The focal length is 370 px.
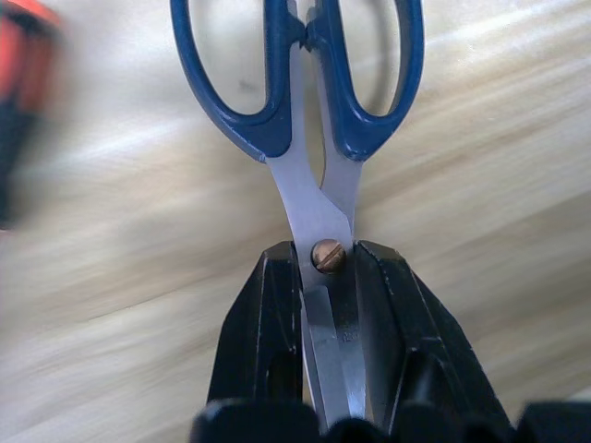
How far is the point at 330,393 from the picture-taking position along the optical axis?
0.102 m

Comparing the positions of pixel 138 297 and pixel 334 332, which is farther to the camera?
pixel 138 297

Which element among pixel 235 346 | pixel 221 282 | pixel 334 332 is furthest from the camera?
pixel 221 282

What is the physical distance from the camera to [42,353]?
0.133 meters

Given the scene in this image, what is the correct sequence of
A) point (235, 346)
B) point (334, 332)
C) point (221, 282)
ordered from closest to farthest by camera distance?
point (235, 346) → point (334, 332) → point (221, 282)

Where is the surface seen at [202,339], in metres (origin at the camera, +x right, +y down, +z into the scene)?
(-0.033, 0.042, 0.131)

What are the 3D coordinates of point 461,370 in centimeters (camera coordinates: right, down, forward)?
(2.9, 2.5, 6.2)

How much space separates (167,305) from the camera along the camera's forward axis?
0.431 ft

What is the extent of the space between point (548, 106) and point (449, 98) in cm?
3.8

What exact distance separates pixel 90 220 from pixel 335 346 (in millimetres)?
99

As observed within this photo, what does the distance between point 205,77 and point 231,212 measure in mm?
50

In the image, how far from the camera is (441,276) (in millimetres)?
134

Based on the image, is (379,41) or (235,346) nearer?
(235,346)

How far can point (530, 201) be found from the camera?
13.4 centimetres

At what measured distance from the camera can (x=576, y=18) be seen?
0.138m

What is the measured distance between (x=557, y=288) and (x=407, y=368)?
10.1 centimetres

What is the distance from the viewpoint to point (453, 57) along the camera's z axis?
0.137 metres

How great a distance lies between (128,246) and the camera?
0.435 ft

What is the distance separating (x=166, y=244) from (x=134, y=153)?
0.115 ft

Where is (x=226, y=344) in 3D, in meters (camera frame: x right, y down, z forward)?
(-0.013, 0.022, 0.067)

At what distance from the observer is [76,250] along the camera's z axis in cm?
13.3

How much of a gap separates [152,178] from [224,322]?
0.262ft

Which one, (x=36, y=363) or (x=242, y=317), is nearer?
(x=242, y=317)
